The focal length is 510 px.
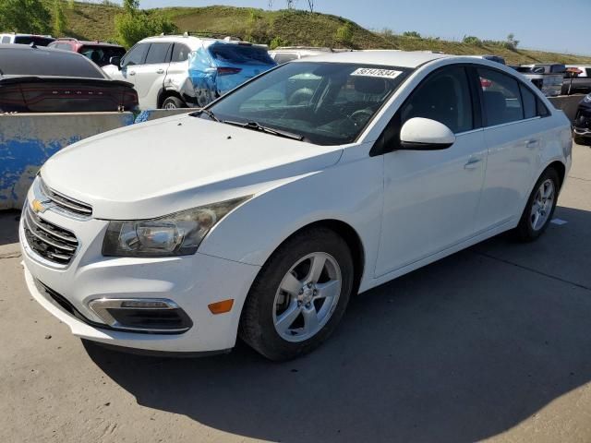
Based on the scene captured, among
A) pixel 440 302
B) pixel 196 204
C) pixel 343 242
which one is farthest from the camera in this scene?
pixel 440 302

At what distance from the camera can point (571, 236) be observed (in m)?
5.29

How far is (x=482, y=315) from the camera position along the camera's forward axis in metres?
3.60

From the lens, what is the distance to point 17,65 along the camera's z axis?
255 inches

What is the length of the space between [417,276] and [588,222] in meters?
2.88

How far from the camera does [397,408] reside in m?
2.63

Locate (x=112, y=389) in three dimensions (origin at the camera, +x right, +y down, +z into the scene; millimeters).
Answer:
(-950, 869, 2648)

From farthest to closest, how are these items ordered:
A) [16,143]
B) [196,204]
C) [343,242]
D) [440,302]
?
[16,143] → [440,302] → [343,242] → [196,204]

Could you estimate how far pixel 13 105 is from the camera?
5387 millimetres

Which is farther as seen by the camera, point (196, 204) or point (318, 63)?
point (318, 63)

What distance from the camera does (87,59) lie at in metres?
7.13

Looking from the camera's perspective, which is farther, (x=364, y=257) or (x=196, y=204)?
(x=364, y=257)

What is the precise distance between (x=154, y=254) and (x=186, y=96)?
717 centimetres

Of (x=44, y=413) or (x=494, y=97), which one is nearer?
(x=44, y=413)

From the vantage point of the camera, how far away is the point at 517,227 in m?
4.80

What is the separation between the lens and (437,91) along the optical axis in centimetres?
354

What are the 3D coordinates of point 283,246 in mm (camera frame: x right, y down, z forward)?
(-59, 129, 2604)

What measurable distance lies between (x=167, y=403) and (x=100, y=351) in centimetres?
62

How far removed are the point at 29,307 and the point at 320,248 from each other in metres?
2.02

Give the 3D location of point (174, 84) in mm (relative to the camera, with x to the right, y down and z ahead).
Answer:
(-2169, -2449, 9125)

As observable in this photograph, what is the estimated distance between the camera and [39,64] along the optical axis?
6.58 metres

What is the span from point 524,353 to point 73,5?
169ft

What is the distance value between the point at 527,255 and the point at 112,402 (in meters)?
3.81
